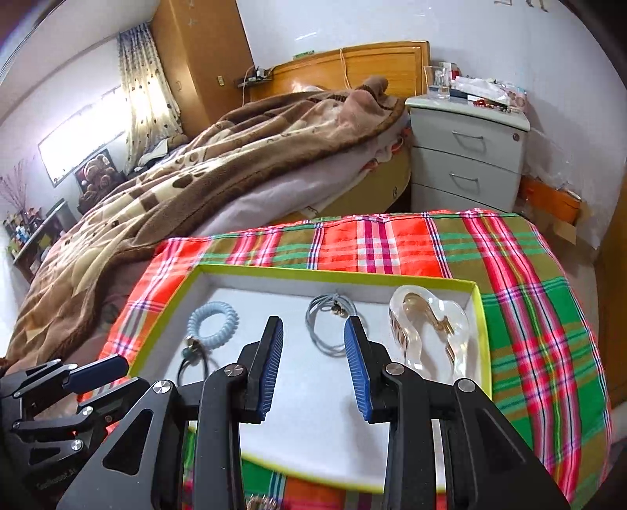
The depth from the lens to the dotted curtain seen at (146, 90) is 144.4 cm.
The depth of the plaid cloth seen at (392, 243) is 24.6 cm.
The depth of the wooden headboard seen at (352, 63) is 92.0 cm.
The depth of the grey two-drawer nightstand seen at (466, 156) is 57.1 cm.
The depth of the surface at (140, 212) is 64.6 cm.
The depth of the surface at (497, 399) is 11.5 cm.
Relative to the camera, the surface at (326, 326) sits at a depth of 19.8 cm.
